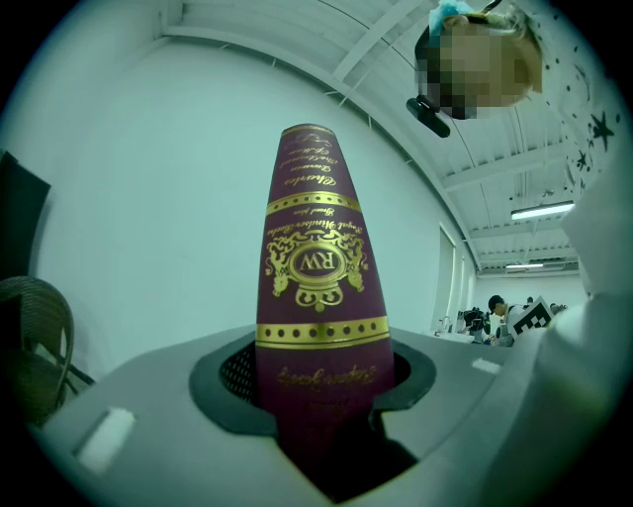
<question>does the point at (191, 298) sit further than 20 cm away from the lens
True or false?</question>
<answer>true</answer>
<question>In the actual world, the point at (192, 330) is how far from the point at (399, 150)? No need to be exact. Use a full sentence.</question>
<answer>Between the point at (192, 330) and the point at (399, 150), the distance is 235 cm.</answer>
<question>How far does the camera sit from the point at (206, 229)? No need to be exact. Use a full sentence.</question>
<answer>The distance between the lens and the point at (206, 229) is 58 cm.</answer>
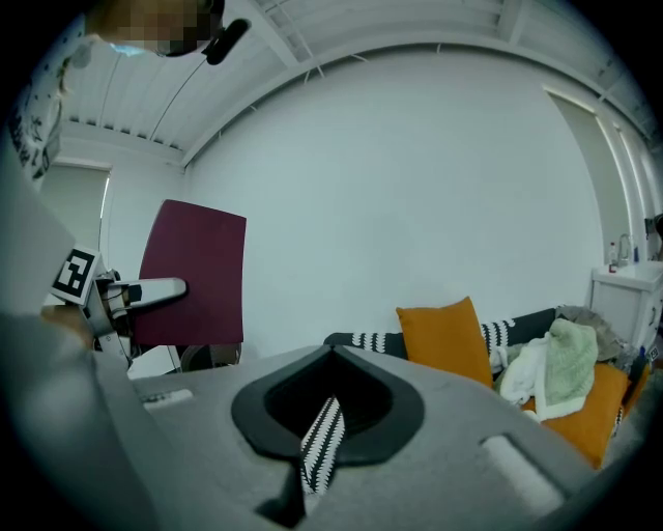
<question>does the point at (200, 328) sit further than 9.8 cm away from the lens
True or false?</question>
<answer>true</answer>
<question>In the actual world, the point at (338, 187) is how far from the point at (439, 202)? No need to be exact. Use a full sentence.</question>
<answer>Between the point at (338, 187) and the point at (439, 202), the distance is 55 cm.</answer>
<question>How far does the camera sit from the point at (439, 202)? No need to be exact. Use a full sentence.</question>
<answer>The distance between the lens and the point at (439, 202) is 65 cm.</answer>
